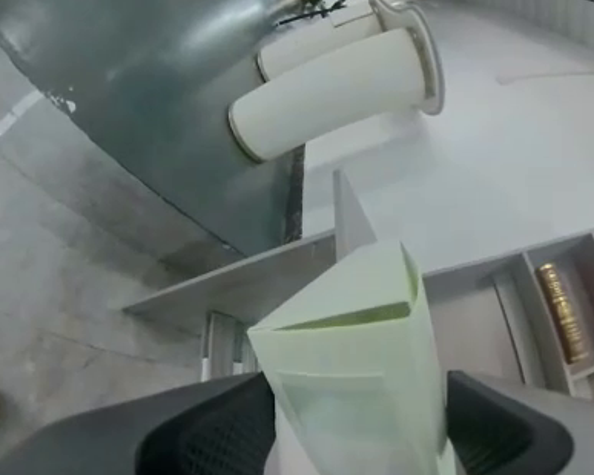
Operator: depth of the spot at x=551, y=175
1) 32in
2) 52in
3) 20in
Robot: 3
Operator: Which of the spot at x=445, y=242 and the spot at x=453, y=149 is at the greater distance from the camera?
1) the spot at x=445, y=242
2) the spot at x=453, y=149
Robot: 2
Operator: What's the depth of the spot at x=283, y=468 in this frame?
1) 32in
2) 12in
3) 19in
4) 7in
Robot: 3
